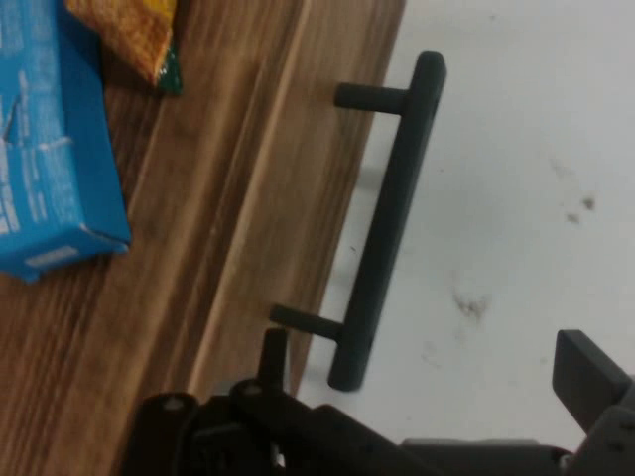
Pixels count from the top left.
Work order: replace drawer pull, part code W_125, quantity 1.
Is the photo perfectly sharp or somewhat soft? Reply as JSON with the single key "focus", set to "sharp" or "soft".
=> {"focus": "soft"}
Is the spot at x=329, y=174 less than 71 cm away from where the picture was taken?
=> Yes
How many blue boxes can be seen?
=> There is one blue box.
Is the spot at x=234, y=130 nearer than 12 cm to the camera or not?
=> No
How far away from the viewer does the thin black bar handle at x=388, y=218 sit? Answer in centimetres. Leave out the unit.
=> 30.5
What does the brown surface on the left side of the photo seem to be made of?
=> It seems to be made of wood.
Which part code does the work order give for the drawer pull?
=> W_125
